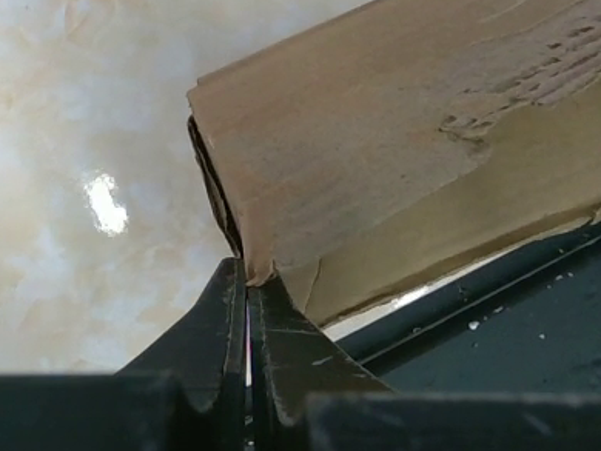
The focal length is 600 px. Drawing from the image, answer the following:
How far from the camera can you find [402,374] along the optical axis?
0.269 meters

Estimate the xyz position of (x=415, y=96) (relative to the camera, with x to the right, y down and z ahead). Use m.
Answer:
(0.023, -0.026, 0.124)

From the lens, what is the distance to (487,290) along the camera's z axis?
281 millimetres

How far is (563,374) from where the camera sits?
285 millimetres

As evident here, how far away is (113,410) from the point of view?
0.033m

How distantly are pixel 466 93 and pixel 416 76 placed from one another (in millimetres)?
12

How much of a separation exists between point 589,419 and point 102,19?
23.8 centimetres

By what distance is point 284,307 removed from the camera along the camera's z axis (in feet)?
0.359

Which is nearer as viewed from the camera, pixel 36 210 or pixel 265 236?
pixel 265 236

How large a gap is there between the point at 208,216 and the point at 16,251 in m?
0.077

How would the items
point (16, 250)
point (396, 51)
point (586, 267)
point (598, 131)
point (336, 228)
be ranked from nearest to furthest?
point (336, 228) < point (396, 51) < point (598, 131) < point (16, 250) < point (586, 267)

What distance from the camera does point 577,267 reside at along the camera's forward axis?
0.942 feet

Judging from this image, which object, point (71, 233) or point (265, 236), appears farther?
point (71, 233)

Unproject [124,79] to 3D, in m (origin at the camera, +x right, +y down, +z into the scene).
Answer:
(-0.071, -0.059, 0.235)

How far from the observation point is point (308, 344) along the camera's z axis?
9.3 centimetres

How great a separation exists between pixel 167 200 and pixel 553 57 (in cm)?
16.2

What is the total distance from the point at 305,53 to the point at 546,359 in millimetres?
205

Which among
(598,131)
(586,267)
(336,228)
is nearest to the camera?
(336,228)

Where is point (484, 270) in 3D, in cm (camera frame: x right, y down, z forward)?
(8.2, 2.0, 27.9)

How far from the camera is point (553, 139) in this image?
15.3cm

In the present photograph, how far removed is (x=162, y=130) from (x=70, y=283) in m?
0.072

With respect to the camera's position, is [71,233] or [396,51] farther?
[71,233]

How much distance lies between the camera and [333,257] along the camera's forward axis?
0.475ft
